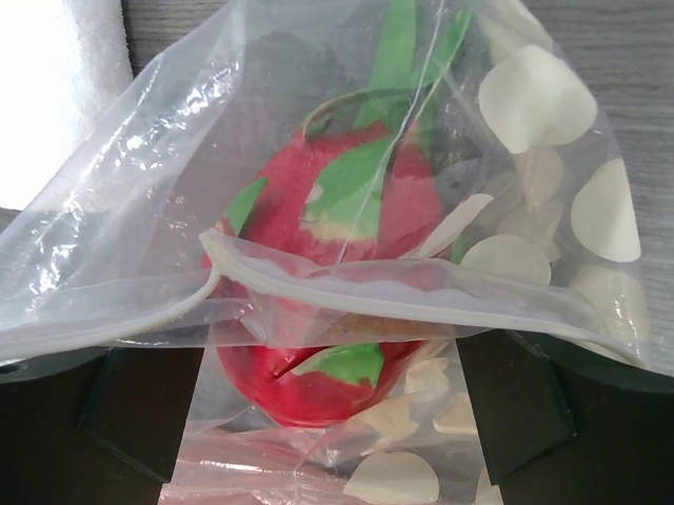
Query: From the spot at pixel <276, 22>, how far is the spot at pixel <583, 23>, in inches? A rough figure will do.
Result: 6 inches
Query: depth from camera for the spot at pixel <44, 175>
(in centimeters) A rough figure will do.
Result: 21 centimeters
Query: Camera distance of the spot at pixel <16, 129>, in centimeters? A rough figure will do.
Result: 21 centimeters
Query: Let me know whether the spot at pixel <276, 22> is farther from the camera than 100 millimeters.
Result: Yes
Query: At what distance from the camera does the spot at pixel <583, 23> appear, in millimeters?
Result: 151 millimeters
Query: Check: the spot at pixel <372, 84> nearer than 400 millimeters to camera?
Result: Yes
